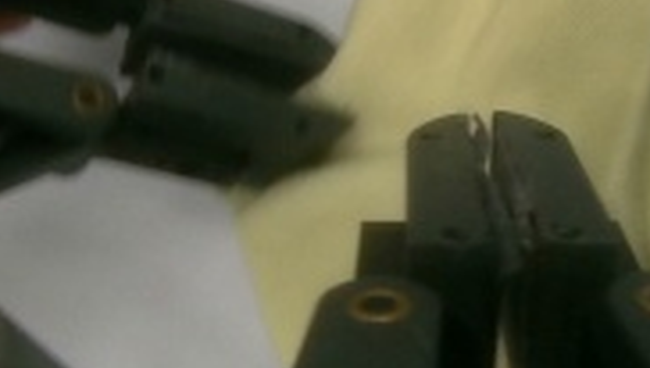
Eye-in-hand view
Estimate how far from the lens the surface at (19,123) is. No need to be exact.
12 cm

depth of the surface at (266,276) relative to the surface at (458,291), how much more
No need to be exact.
7 cm

I want to know how far the surface at (391,51) is from the camera. No need to be exact.
14 cm

depth from camera for the surface at (294,141)
No need to be exact.
13 cm

